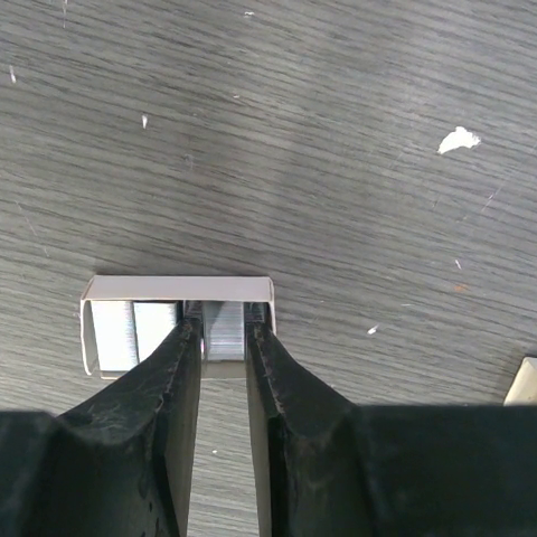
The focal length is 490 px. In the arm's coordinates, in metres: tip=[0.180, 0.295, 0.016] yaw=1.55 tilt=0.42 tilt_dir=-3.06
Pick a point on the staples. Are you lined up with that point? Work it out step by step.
Staples: at (224, 331)
Going straight down, the gripper lands at: (221, 331)
Gap right in the picture ≈ 0.001 m
Gap up in the picture ≈ 0.000 m
Picture right, in the arm's axes = (cos(yaw), sin(yaw)) = (cos(1.55), sin(1.55)) = (0.021, 1.000)
Picture up, in the arm's axes = (-sin(yaw), cos(yaw)) = (-1.000, 0.021)
Move = gap right · picture right + gap up · picture up = 0.001 · (0.021, 1.000) + 0.000 · (-1.000, 0.021) = (0.000, 0.001) m
New position = tip + move = (0.180, 0.295) + (0.000, 0.001) = (0.180, 0.296) m
Distance to move = √(0.000² + 0.001²) = 0.001 m
Lined up (within 0.02 m)? 0.001 < 0.02, so yes
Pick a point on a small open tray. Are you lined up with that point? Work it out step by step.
Small open tray: at (177, 288)
Going straight down, the gripper lands at: (221, 331)
Gap right in the picture ≈ -0.013 m
Gap up in the picture ≈ 0.015 m
Picture right, in the arm's axes = (cos(yaw), sin(yaw)) = (cos(1.55), sin(1.55)) = (0.021, 1.000)
Picture up, in the arm's axes = (-sin(yaw), cos(yaw)) = (-1.000, 0.021)
Move = gap right · picture right + gap up · picture up = -0.013 · (0.021, 1.000) + 0.015 · (-1.000, 0.021) = (-0.015, -0.013) m
New position = tip + move = (0.180, 0.295) + (-0.015, -0.013) = (0.165, 0.282) m
Distance to move = √((-0.015)² + (-0.013)²) = 0.01985 m
Lined up (within 0.02 m)? 0.01985 < 0.02, so yes
